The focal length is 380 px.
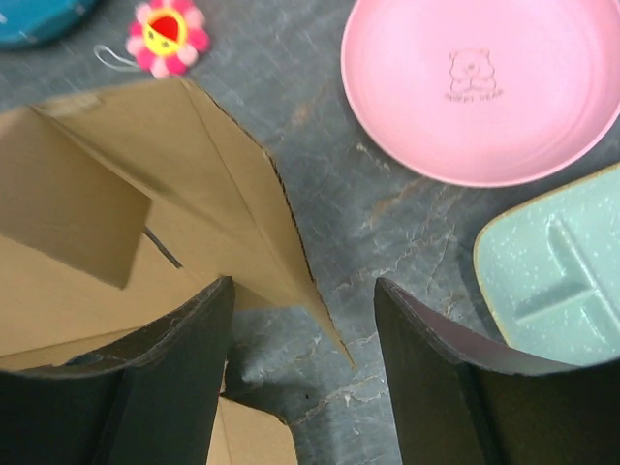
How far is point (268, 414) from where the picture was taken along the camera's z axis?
0.264 metres

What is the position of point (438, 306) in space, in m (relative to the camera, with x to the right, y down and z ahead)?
(0.093, 0.052, 0.270)

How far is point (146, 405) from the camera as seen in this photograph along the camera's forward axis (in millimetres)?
68

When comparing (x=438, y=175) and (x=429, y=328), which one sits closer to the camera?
(x=429, y=328)

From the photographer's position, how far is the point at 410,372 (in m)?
0.096

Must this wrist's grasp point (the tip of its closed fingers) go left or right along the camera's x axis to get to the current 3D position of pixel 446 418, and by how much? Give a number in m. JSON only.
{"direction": "right", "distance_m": 0.028}

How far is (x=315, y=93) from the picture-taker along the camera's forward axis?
30.7 cm

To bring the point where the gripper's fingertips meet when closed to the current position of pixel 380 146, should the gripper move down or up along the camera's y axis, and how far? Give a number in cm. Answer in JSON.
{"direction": "up", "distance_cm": 8.2}

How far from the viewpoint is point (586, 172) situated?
0.889 feet

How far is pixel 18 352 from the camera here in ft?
0.986

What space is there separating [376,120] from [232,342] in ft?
0.643

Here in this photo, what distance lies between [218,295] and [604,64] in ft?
1.022

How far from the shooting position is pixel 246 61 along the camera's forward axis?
319 millimetres

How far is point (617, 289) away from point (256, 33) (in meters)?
0.333

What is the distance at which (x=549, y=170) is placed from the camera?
0.250 m

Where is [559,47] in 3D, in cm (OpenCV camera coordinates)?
(18.8, -13.9, 28.0)

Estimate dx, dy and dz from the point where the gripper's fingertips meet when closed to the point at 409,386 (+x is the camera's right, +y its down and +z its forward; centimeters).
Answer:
(2.8, 1.9, -5.2)

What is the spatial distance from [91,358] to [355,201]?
23.4 centimetres

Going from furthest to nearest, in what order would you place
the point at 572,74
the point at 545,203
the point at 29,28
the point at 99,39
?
the point at 99,39
the point at 29,28
the point at 572,74
the point at 545,203

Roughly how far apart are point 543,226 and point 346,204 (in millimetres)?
137

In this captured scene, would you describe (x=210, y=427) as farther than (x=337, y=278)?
No

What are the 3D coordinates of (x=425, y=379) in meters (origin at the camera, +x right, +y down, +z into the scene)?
(0.026, 0.032, 0.084)

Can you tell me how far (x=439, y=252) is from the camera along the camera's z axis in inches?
10.87

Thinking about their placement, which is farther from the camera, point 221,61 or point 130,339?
point 221,61

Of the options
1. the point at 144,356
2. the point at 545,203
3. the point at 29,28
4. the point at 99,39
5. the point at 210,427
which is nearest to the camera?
the point at 144,356

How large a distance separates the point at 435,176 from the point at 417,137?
0.140ft

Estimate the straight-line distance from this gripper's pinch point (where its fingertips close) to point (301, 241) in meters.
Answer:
0.141
